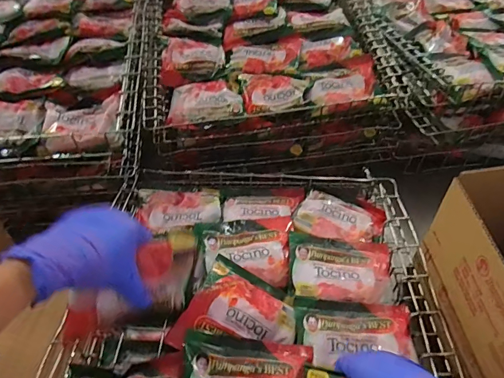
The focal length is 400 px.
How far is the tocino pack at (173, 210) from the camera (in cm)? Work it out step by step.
Edge pixels: (136, 211), (221, 213)
Real span ≈ 13.7 cm
Apparent span = √((221 - 136)² + (213 - 211)²) = 85 px
Depth = focal length · real span / apparent span = 400 · 13.7 / 85 = 64.5 cm
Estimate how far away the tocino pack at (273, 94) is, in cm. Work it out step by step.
Edge pixels: (241, 85), (309, 85)
Real span ≈ 12.4 cm
Apparent span = 309 - 241 = 68 px
Depth = focal length · real span / apparent span = 400 · 12.4 / 68 = 72.9 cm
